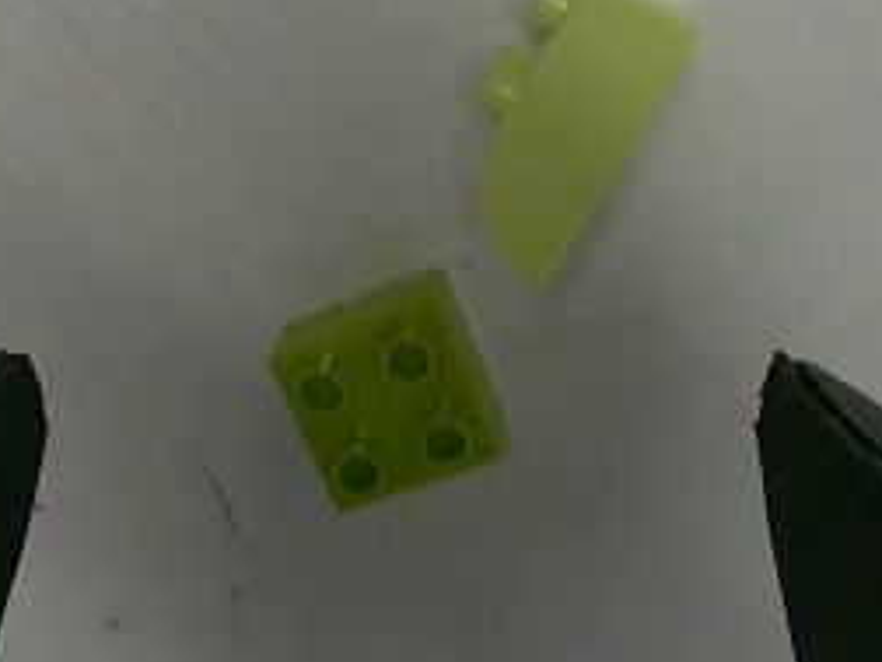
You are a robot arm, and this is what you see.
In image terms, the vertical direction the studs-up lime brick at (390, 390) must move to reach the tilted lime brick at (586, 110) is up.
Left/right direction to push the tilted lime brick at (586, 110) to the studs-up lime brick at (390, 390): left.
